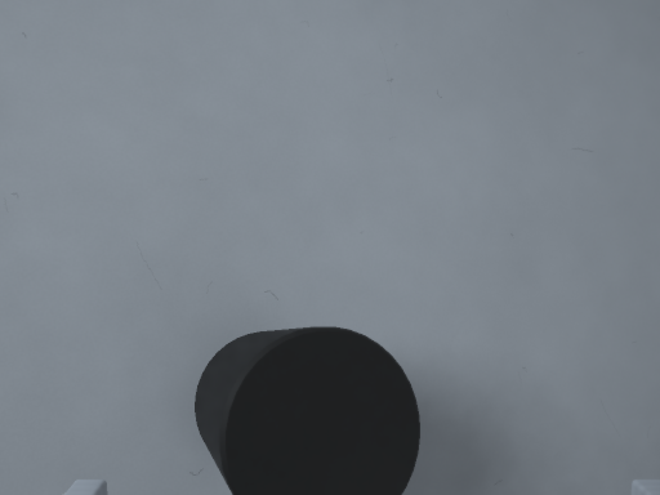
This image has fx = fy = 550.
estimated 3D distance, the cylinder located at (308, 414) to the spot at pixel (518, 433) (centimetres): 12
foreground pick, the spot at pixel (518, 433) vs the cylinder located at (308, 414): cylinder located at (308, 414)
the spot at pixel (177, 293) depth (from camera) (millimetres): 173
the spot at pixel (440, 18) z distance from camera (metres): 0.22
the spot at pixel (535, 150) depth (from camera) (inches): 9
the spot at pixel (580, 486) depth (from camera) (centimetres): 21
